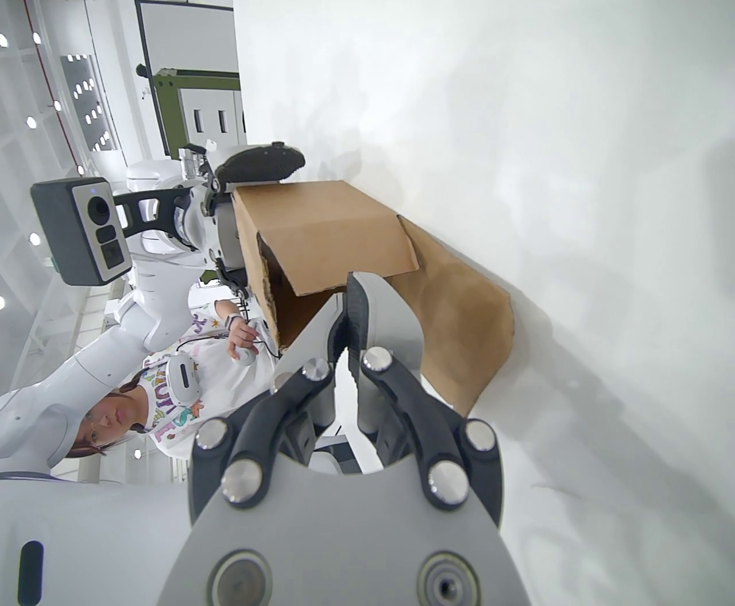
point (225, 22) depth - 110.8 centimeters
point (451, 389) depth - 13.9 centimeters
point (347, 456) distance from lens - 61.1 centimeters
